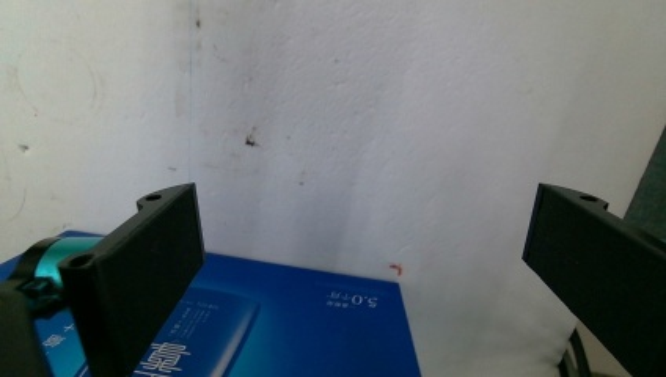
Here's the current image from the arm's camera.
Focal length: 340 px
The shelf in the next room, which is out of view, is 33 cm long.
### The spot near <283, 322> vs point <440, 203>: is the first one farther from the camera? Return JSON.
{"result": false}

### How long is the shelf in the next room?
The shelf in the next room is 33 cm long.

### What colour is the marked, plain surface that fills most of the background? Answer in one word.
White

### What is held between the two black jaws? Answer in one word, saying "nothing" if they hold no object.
Nothing

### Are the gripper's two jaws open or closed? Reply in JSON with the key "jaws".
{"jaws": "open"}

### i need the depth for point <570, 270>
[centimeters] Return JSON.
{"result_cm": 8.3}

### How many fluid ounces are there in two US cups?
There are 16 US fluid ounces in two US cups.

